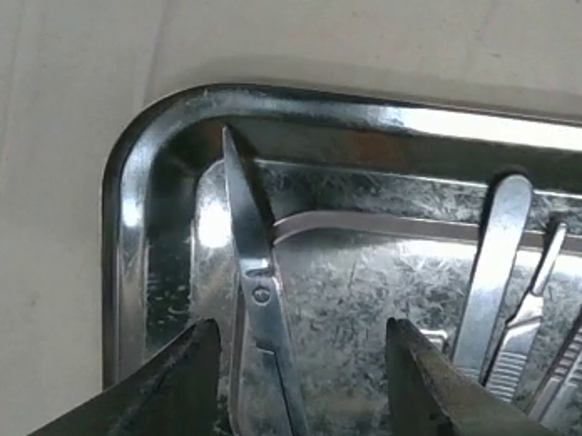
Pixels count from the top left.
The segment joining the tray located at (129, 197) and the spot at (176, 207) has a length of 0.5 in.
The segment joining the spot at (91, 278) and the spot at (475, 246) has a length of 4.4 in.
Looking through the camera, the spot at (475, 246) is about 7.2 in away.
